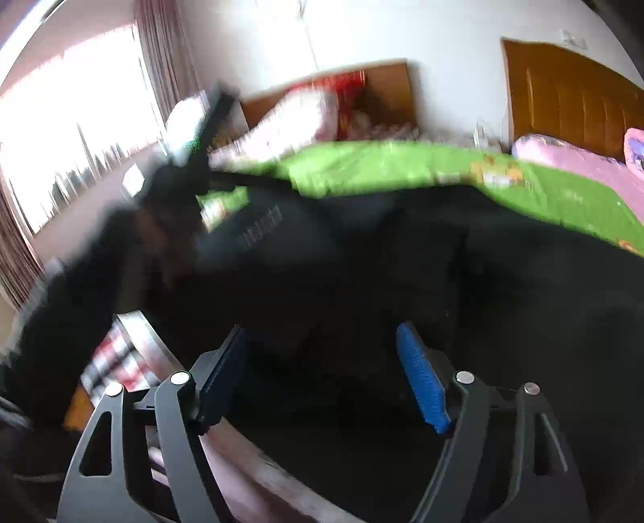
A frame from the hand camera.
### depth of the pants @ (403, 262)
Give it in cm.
approx. 20.0 cm

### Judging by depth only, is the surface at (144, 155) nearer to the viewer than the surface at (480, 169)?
no

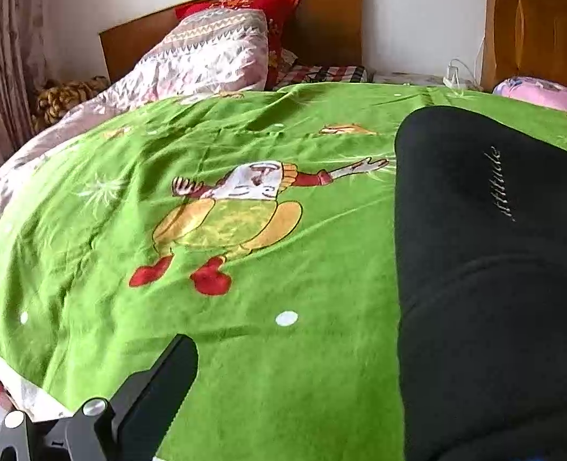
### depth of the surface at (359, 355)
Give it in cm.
approx. 13.1 cm

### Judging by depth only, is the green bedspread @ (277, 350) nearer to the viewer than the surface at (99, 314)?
yes

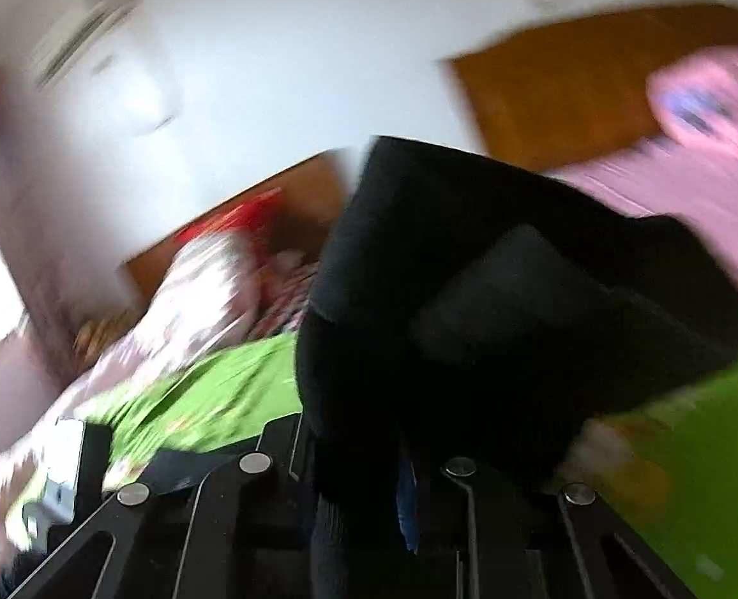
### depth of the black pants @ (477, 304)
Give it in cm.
approx. 9.6 cm

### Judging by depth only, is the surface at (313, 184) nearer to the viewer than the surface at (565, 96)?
no

